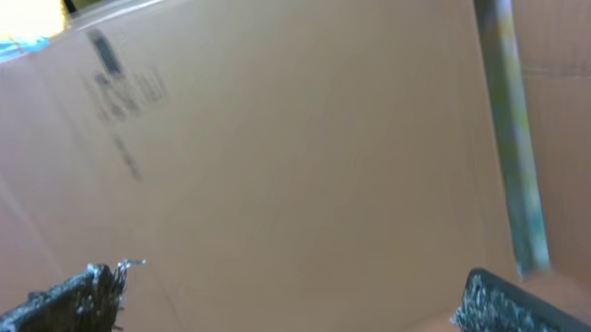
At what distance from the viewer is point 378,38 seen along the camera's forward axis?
0.555 meters

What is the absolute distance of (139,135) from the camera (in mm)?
553

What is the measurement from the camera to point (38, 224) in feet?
1.861

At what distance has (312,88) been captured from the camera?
56.4cm

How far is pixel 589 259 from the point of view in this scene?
2.081 feet

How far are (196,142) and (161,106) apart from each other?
3.09 inches

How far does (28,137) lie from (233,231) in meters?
0.353

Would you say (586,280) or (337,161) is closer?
(337,161)

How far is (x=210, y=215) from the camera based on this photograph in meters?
0.599

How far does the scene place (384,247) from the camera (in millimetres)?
668

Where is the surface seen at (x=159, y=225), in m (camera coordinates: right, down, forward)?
(-0.231, 0.101, 0.592)

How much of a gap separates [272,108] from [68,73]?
0.314m

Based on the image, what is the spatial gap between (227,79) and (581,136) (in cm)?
56.4

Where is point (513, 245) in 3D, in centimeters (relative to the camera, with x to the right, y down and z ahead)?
(45.4, 16.7, 72.4)

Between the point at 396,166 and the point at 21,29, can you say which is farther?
the point at 21,29

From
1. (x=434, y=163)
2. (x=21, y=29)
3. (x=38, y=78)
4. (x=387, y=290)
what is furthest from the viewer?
(x=21, y=29)

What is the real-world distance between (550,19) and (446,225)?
0.385 m

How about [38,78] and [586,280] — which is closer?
[38,78]

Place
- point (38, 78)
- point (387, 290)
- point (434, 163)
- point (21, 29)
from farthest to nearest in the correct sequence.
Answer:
point (21, 29) > point (387, 290) > point (434, 163) > point (38, 78)

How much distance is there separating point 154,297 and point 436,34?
0.663m

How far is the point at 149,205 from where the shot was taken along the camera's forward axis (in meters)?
0.582

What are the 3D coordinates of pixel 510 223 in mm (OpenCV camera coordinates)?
(437, 117, 705)

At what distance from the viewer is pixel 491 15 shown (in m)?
0.603
